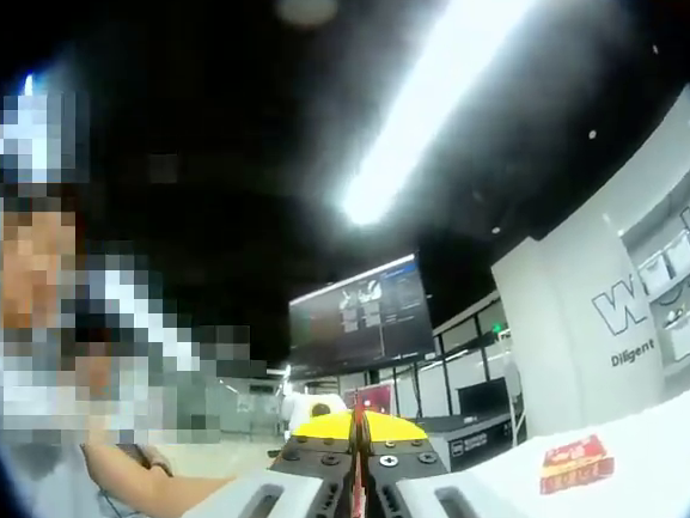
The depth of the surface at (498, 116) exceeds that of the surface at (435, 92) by 0.24m.
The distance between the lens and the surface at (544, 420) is 1.57m.
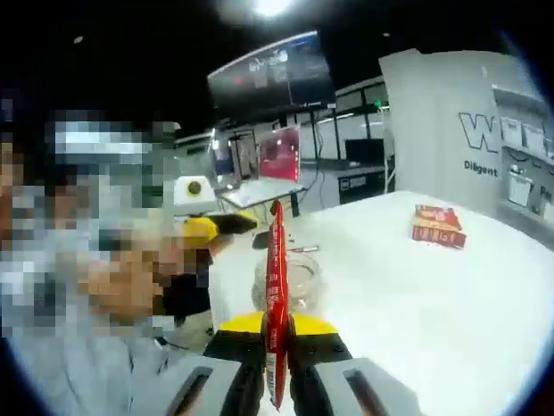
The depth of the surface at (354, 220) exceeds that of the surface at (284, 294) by 0.56m.
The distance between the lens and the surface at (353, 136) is 3.83m.
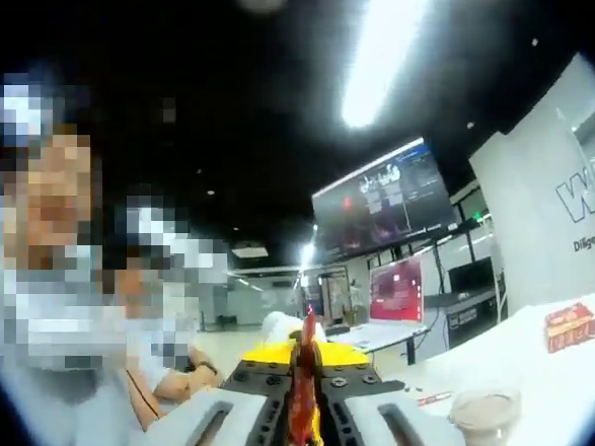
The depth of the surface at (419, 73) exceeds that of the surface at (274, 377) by 1.32m.
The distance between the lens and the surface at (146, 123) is 1.72m.
